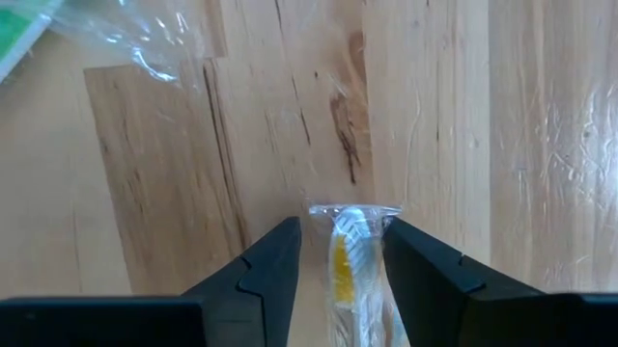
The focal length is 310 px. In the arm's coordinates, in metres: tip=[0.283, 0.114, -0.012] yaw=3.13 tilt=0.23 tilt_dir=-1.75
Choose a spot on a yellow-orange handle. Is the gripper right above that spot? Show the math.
Yellow-orange handle: at (345, 260)
Spot straight below the gripper: (345, 226)
Error right in the image ≈ -0.001 m
Error up in the image ≈ -0.010 m
Image right, in the arm's axes = (cos(yaw), sin(yaw)) = (cos(3.13), sin(3.13)) = (-1.000, 0.012)
Image up, in the arm's axes = (-sin(yaw), cos(yaw)) = (-0.012, -1.000)
Move = error right × image right + error up × image up = -0.001 × (-1.000, 0.012) + (-0.010) × (-0.012, -1.000) = (0.001, 0.010) m
Goal = tip + move = (0.283, 0.114) + (0.001, 0.010) = (0.284, 0.124) m
Distance to move = √(0.001² + 0.010²) = 0.010 m
Lined up (within 0.02 m)? 0.010 < 0.02, so yes
